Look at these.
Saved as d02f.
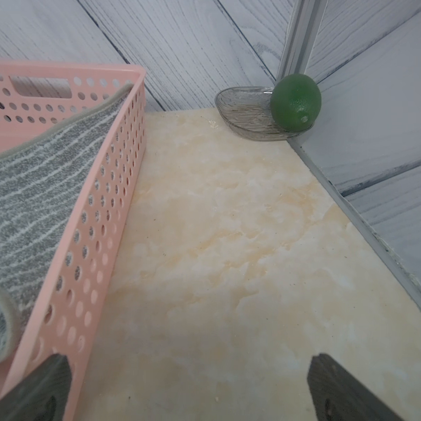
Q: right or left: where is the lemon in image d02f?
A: right
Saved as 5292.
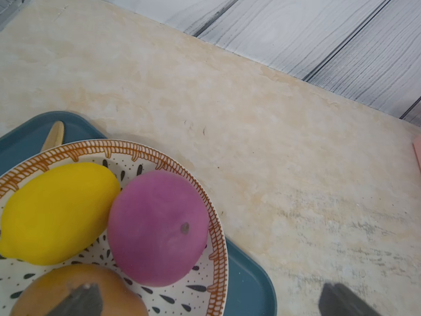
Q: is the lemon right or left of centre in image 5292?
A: left
